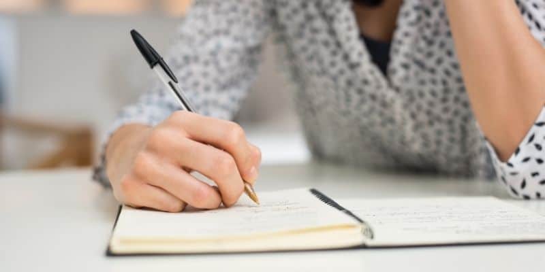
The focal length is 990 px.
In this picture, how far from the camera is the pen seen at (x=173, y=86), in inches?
About 24.0 inches.
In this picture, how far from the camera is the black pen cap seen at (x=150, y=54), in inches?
About 24.3 inches.
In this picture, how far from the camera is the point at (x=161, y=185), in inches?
About 22.3 inches.
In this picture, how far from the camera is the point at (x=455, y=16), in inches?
About 27.5 inches.
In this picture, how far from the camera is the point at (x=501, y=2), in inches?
About 26.8 inches.
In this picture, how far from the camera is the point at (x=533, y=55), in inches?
About 26.4 inches.
